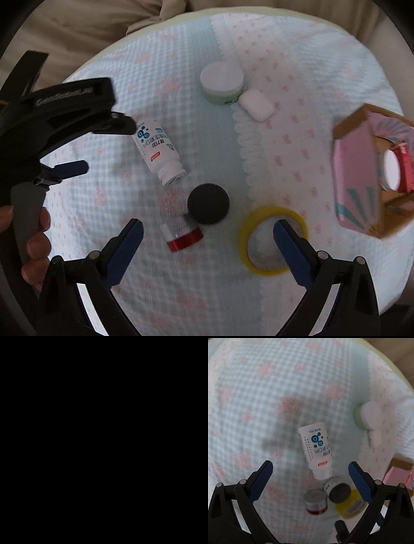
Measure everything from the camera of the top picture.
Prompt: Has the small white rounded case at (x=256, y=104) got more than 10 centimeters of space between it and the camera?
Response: yes

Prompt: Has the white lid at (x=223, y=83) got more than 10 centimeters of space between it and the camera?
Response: yes

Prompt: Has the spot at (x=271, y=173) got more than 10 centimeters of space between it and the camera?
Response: yes

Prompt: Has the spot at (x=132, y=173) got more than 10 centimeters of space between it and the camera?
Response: yes

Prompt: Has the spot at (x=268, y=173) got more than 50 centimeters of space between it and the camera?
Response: no

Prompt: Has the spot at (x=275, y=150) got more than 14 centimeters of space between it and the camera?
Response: yes

